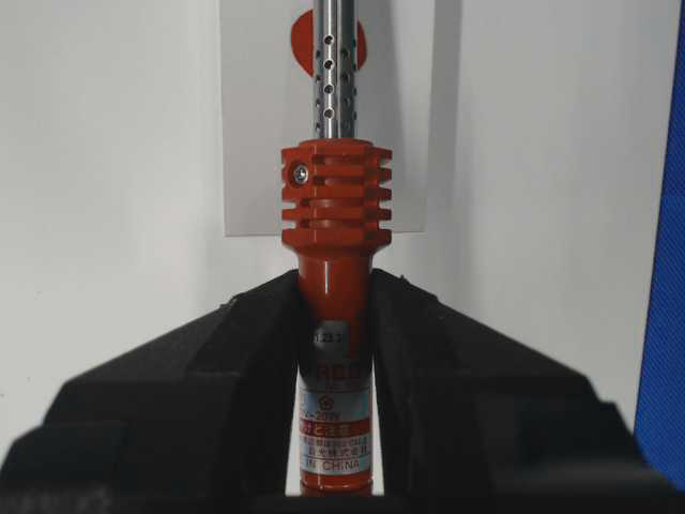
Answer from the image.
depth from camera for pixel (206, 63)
About 18.9 centimetres.

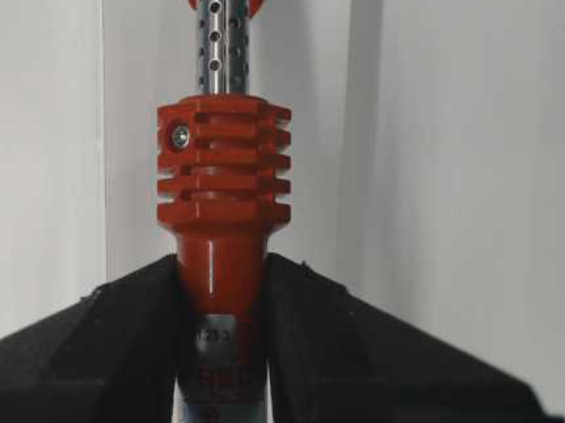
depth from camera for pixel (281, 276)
About 13.9 centimetres.

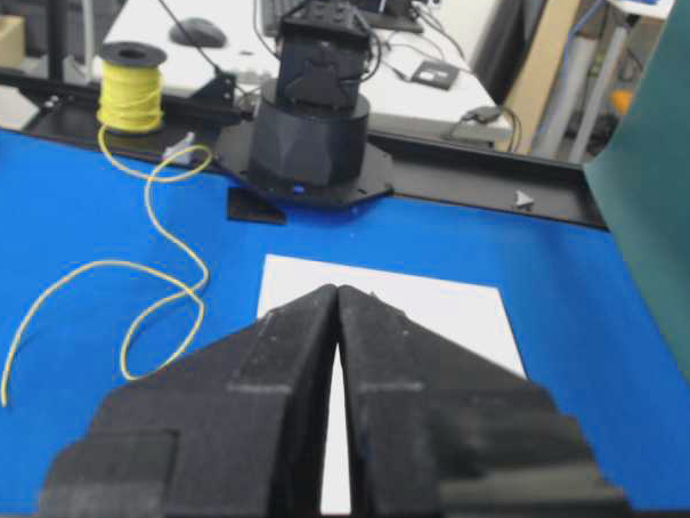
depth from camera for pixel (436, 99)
About 111.6 centimetres.

